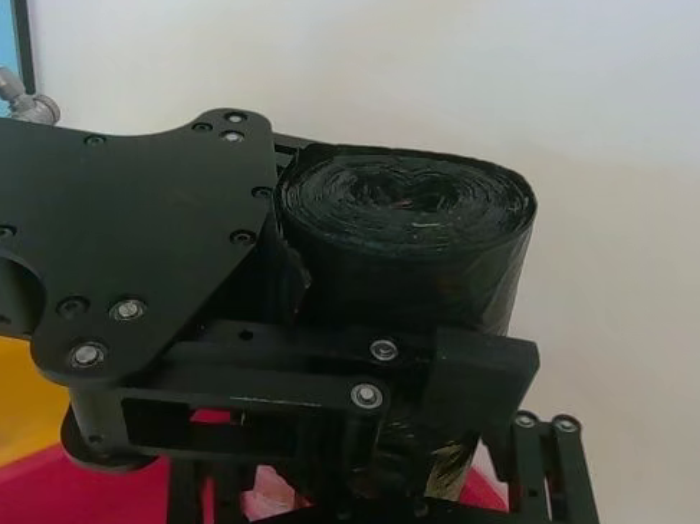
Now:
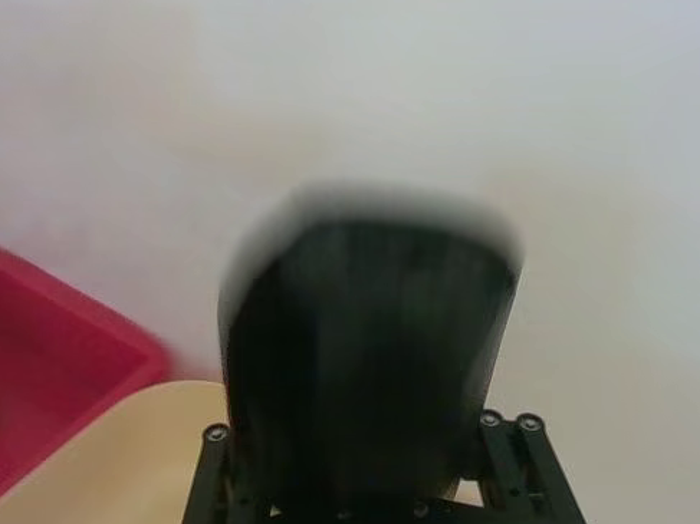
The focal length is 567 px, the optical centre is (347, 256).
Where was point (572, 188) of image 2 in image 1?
out of view
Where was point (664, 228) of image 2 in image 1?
out of view
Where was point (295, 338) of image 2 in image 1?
moved
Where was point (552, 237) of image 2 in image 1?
out of view
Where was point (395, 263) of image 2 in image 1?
moved
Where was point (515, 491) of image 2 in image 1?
on the gripper
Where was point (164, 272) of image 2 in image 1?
hidden
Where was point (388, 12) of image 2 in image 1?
out of view
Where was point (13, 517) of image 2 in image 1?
out of view
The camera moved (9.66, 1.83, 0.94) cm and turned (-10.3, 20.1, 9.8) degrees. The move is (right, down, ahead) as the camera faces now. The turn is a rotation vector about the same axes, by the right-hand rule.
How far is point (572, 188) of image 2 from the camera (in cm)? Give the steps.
Same point in image 1: out of view, so can't triangulate
Depth ≈ 19.0 cm
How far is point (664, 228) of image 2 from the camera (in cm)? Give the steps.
Same point in image 1: out of view, so can't triangulate
Depth ≈ 18.1 cm
